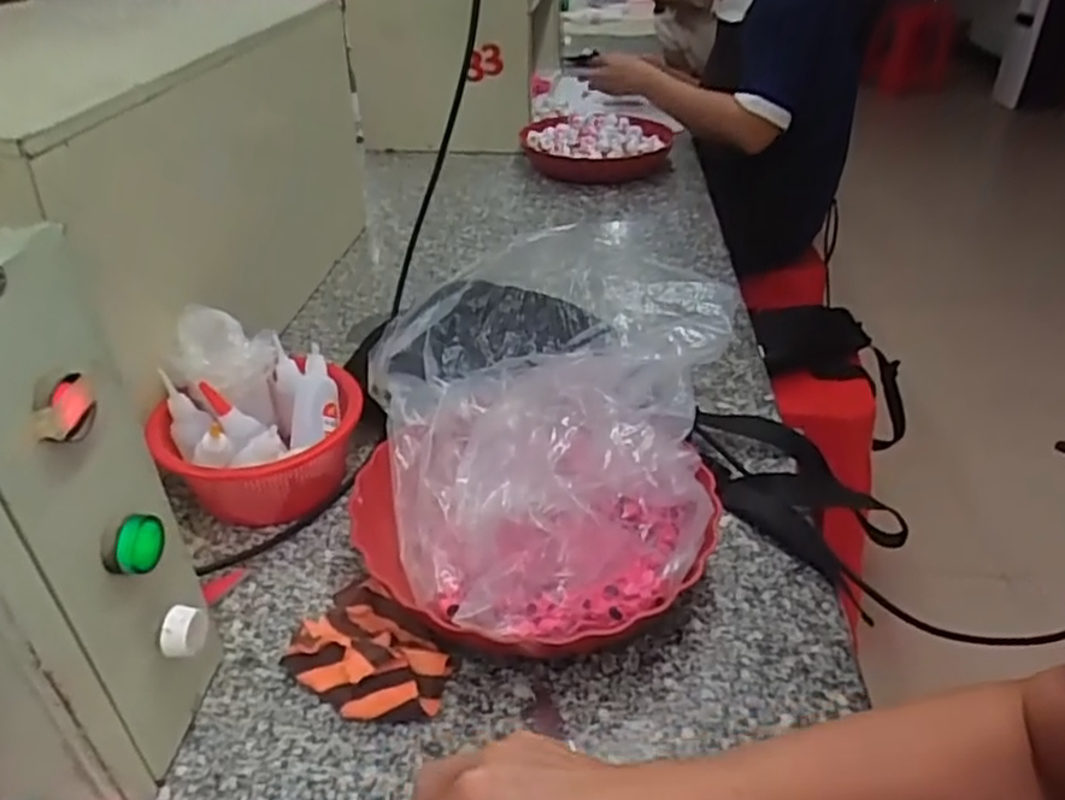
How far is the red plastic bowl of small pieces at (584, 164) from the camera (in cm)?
122.9
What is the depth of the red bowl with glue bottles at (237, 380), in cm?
58.0
